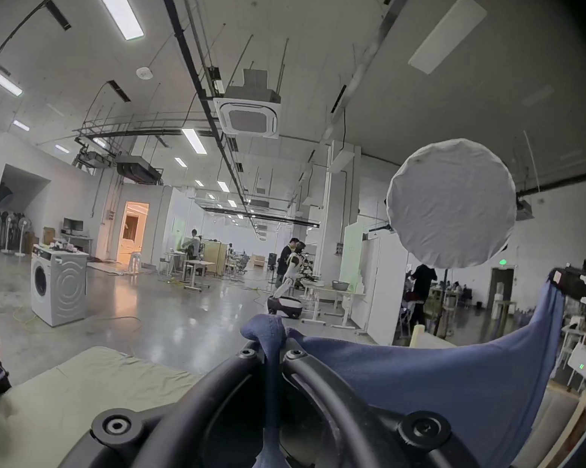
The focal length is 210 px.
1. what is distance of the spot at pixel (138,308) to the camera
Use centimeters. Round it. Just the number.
276
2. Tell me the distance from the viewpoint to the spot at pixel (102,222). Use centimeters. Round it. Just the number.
514
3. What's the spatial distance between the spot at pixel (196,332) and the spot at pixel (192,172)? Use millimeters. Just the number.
6363
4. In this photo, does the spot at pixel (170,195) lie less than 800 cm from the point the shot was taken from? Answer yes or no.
yes
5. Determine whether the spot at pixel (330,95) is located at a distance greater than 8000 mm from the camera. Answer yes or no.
no
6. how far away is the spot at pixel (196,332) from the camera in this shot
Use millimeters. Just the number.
2525
